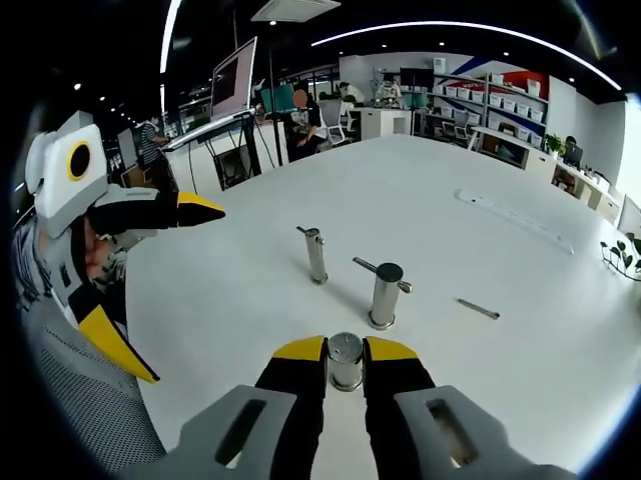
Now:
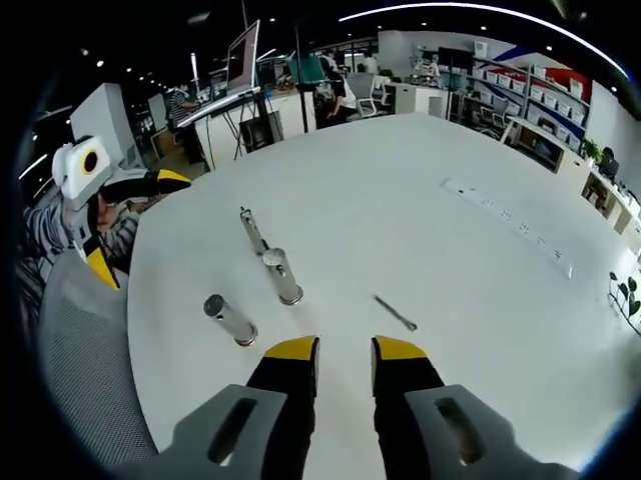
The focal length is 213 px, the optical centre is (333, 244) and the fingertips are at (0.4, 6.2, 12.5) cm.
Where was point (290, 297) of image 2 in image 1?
[383, 321]
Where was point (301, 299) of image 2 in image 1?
[394, 321]
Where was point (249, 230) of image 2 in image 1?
[313, 252]
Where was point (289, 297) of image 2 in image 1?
[382, 321]
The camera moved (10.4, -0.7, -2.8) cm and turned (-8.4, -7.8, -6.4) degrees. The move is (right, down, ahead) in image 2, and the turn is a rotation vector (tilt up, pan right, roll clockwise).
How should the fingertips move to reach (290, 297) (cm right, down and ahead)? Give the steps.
Match in image 1: (383, 321)
Lens distortion: small
Corrected for the turn = (383, 321) rotated by (8.4, 7.8, 6.4) degrees = (405, 296)
Shift in x = 405 - 290 = 115 px
Pixels from centre = 405 - 333 = 72 px
Depth = (focal length * move right - pixels from centre * move ahead) / shift = (213 * 10.4 - 72 * (-2.8)) / 115 = (2215.2 - (-201.6)) / 115 = 2416.8 / 115 = 21.0 cm
Right of the camera ~ -4.3 cm
Down from the camera ~ 5.4 cm
Offset = (right, down, depth) - fingertips = (-4.3, 5.4, 21.0) - (0.4, 6.2, 12.5) = (-4.7, -0.8, 8.5) cm
If I closed now, would that point be between the fingertips? no
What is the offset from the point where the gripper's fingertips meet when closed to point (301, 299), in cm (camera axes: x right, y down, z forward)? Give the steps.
Match in image 1: (394, 321)
Lens distortion: small
Corrected for the turn = (394, 321) rotated by (8.4, 7.8, 6.4) degrees = (416, 298)
Shift in x = 416 - 301 = 115 px
Pixels from centre = 416 - 333 = 83 px
Depth = (focal length * move right - pixels from centre * move ahead) / shift = (213 * 10.4 - 83 * (-2.8)) / 115 = (2215.2 - (-232.4)) / 115 = 2447.6 / 115 = 21.3 cm
Right of the camera ~ -3.2 cm
Down from the camera ~ 5.7 cm
Offset = (right, down, depth) - fingertips = (-3.2, 5.7, 21.3) - (0.4, 6.2, 12.5) = (-3.6, -0.5, 8.8) cm
If I closed now, would that point be between the fingertips? no
